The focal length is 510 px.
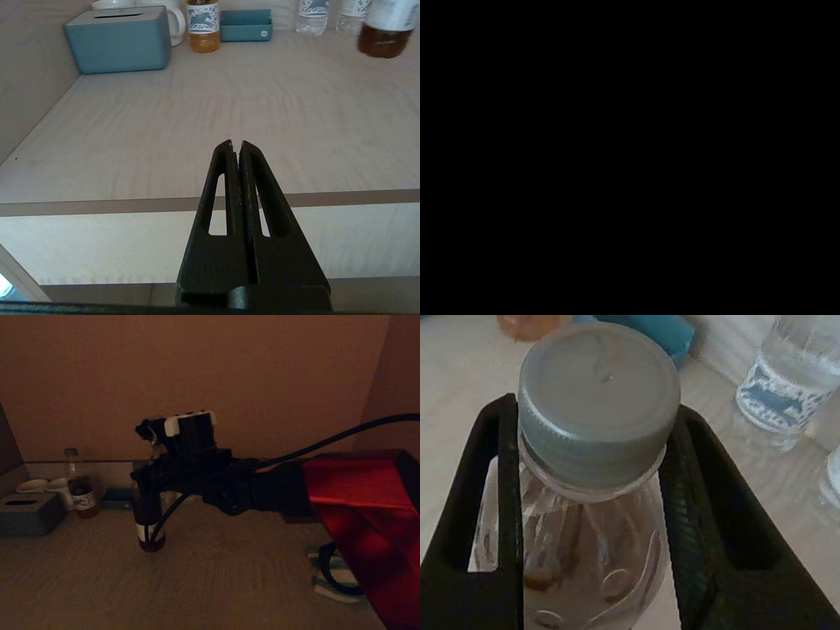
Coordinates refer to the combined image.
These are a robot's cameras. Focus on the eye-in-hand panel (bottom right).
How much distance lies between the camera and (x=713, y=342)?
18.77 inches

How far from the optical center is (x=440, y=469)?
0.389 metres

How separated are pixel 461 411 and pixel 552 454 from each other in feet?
1.138

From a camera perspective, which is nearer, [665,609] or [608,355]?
[608,355]

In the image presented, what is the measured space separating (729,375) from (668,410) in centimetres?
39.6

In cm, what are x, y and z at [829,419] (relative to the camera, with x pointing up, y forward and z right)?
(4.4, 43.6, 16.0)

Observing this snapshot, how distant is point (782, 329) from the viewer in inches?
14.25

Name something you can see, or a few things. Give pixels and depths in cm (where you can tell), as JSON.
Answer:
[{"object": "grey cap", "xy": [598, 395], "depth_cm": 10.8}, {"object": "dark-tea bottle", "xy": [588, 522]}]

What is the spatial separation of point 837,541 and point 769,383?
0.430 feet

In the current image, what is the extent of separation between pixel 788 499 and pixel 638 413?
341 millimetres

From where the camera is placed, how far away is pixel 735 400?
42.9 centimetres

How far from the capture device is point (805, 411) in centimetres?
39.3

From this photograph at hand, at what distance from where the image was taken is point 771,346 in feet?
1.228

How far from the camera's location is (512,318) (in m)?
0.460

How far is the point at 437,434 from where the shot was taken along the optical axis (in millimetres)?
407

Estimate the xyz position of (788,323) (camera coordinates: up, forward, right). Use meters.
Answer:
(0.102, 0.355, 0.106)
